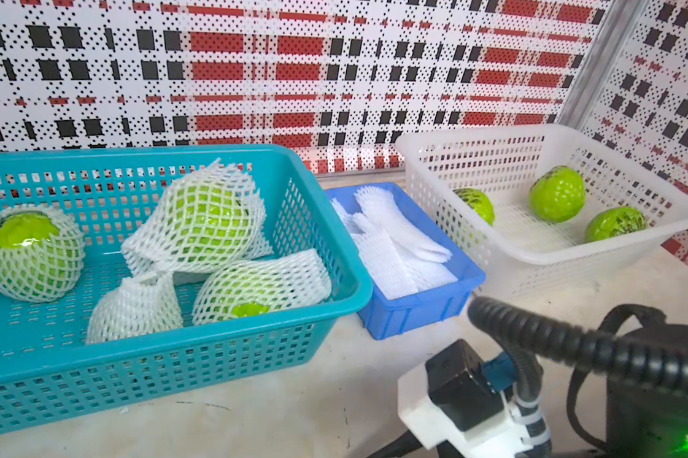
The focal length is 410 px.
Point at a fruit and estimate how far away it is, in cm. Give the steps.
Location: (559, 190)
Edge pixels: (543, 175), (573, 216)
Size in pixels = √((573 - 543)² + (216 - 175)²) = 51 px
Physical size ≈ 7.1 cm
Depth = focal length · physical size / size in pixels = 410 · 7.1 / 51 = 57.1 cm
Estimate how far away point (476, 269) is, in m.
0.449
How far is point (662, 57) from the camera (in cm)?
67.7
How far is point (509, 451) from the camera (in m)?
0.201
